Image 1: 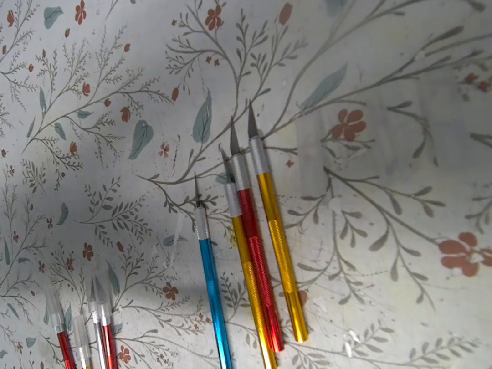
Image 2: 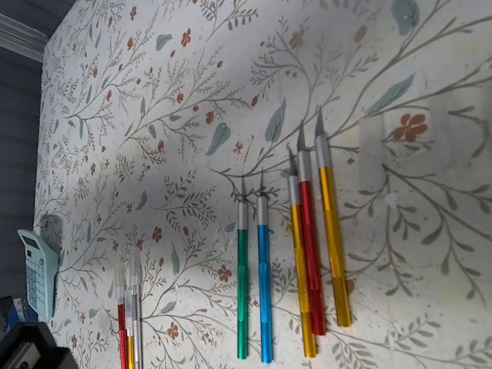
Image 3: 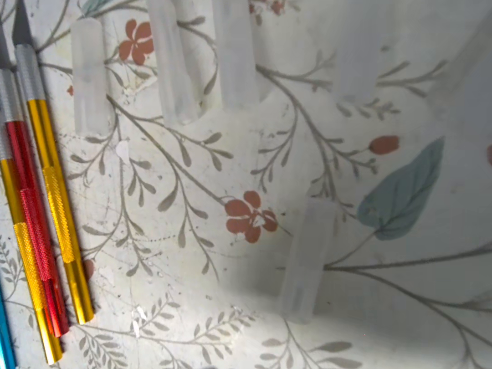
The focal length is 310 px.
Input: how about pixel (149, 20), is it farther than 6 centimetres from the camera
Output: Yes.
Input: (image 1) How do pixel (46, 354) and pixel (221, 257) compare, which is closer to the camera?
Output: pixel (221, 257)
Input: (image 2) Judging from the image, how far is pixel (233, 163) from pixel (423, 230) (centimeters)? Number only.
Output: 14.5
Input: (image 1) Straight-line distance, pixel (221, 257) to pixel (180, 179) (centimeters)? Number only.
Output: 6.1
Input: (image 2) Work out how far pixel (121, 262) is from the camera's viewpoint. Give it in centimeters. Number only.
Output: 36.1
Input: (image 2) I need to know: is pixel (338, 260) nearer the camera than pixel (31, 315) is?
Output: Yes.
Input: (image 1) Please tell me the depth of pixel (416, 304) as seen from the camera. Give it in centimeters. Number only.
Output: 15.7
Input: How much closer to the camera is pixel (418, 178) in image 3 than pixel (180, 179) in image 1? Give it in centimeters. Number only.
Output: 11.2
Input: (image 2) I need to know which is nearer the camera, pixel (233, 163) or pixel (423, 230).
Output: pixel (423, 230)
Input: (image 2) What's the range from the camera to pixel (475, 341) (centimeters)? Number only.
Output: 15.7
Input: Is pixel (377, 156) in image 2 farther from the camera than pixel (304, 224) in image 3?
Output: Yes.
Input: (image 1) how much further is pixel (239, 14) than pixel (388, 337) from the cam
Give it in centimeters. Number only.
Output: 3.3
